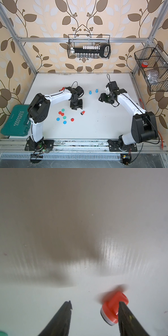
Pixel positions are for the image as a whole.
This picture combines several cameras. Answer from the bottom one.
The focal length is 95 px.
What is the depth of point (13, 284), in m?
0.09
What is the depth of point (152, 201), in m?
0.08
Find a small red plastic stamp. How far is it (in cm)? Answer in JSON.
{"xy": [111, 310], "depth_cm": 12.7}
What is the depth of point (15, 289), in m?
0.10
